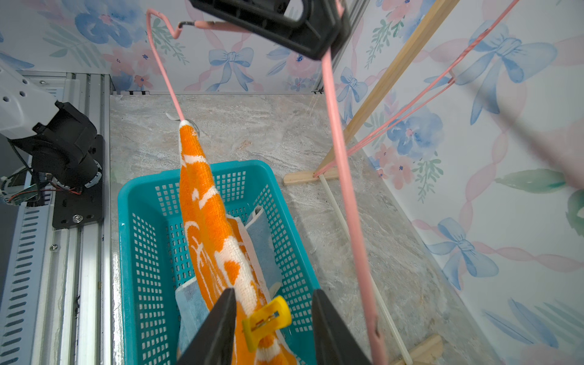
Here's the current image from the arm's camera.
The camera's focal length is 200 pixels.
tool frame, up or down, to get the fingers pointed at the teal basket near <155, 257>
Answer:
In the gripper's frame, the vertical direction toward the teal basket near <155, 257> is down.
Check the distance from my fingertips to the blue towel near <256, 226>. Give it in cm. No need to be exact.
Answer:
30 centimetres from the fingertips.
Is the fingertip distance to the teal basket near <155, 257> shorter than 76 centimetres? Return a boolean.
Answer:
true
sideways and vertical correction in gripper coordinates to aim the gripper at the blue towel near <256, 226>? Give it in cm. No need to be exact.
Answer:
To center the blue towel near <256, 226> on the tool axis, the gripper moves 5 centimetres left and 16 centimetres down.
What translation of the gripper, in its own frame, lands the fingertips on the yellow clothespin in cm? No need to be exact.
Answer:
1 centimetre to the left, 0 centimetres down and 1 centimetre back in the hand's frame.
